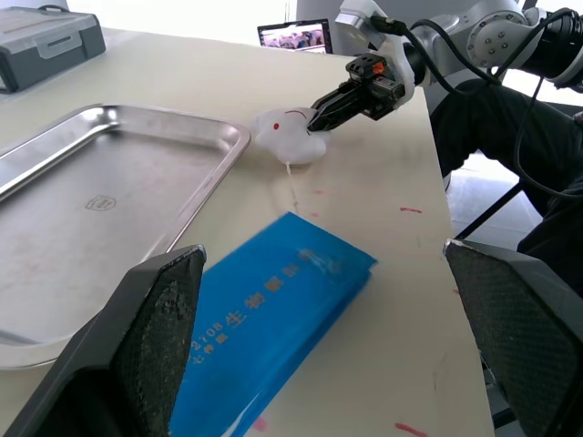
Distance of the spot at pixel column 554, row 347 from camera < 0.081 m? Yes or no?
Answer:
yes
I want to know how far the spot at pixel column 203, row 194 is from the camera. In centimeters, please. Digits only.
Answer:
31.2
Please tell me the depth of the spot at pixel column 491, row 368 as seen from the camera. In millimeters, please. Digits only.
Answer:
81
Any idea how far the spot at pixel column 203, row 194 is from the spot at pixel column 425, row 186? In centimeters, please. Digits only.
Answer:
21.9
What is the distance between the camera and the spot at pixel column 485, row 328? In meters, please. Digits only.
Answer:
0.082
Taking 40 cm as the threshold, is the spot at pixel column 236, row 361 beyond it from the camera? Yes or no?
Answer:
no
